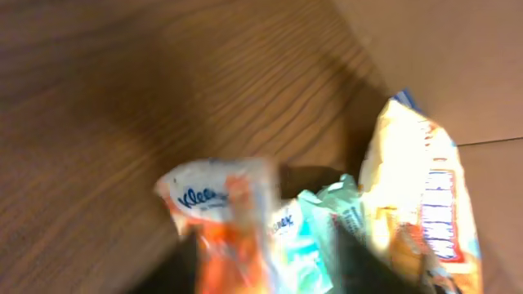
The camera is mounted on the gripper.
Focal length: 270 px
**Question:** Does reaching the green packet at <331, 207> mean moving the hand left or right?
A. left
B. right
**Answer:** B

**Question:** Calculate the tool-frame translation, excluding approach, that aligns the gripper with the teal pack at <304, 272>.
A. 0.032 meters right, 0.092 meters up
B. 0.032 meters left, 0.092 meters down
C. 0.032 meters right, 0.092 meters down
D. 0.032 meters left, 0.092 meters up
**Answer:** C

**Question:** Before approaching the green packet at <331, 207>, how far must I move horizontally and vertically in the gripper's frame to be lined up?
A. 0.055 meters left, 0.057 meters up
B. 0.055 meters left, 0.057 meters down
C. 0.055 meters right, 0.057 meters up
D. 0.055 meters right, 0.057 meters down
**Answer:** D

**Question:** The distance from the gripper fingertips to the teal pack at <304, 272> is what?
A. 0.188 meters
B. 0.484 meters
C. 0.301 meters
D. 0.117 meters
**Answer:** D

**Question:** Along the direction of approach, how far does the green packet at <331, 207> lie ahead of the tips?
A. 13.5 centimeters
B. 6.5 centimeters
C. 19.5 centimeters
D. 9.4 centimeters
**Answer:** D

